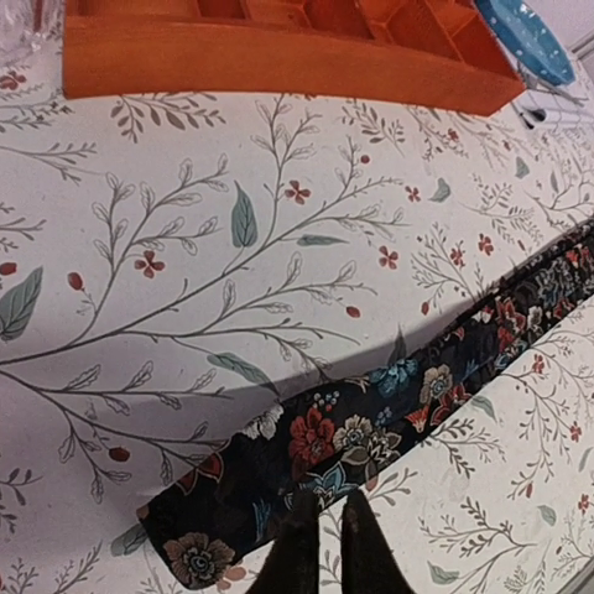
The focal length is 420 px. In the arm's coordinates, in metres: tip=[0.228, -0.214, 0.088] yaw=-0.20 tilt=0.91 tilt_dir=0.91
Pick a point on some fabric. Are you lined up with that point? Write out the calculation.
Fabric: at (324, 442)
Going straight down, the gripper lands at: (260, 483)
Gap right in the picture ≈ 0.037 m
Gap up in the picture ≈ 0.015 m
Picture right, in the arm's axes = (cos(yaw), sin(yaw)) = (cos(-0.20), sin(-0.20)) = (0.980, -0.199)
Picture up, in the arm's axes = (-sin(yaw), cos(yaw)) = (0.199, 0.980)
Move = gap right · picture right + gap up · picture up = 0.037 · (0.980, -0.199) + 0.015 · (0.199, 0.980) = (0.039, 0.007) m
Goal = tip + move = (0.228, -0.214) + (0.039, 0.007) = (0.267, -0.207) m
Distance to move = √(0.039² + 0.007²) = 0.040 m
Lined up (within 0.02 m)? 0.040 ≥ 0.02, so no
